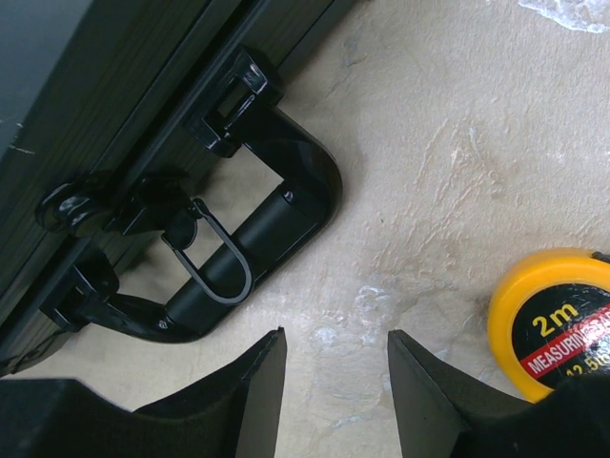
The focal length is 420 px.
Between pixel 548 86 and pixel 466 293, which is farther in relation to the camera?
pixel 466 293

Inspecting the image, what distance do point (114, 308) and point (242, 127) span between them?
0.110 meters

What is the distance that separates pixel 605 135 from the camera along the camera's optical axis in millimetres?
137

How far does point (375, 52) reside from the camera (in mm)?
169

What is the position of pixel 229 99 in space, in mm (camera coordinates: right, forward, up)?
(-26, 148, 45)

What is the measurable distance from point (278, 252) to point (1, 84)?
0.354 feet

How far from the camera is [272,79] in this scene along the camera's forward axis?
14.5cm

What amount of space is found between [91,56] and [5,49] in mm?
22

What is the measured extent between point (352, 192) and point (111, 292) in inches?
4.68

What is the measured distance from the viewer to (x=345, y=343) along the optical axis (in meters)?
0.194

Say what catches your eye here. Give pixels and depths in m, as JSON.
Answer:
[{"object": "yellow tape measure", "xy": [589, 329], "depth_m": 0.130}, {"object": "latches", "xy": [236, 95], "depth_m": 0.148}, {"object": "carry handle", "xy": [255, 239], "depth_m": 0.181}]

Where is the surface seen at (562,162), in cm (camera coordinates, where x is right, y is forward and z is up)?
(9.5, 14.4, 2.5)

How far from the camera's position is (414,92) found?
0.540 ft

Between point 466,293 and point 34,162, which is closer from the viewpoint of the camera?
point 34,162

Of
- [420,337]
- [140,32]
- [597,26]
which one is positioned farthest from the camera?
[420,337]

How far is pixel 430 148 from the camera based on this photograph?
0.541ft

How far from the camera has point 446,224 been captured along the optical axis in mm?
166

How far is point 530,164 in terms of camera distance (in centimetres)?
14.9
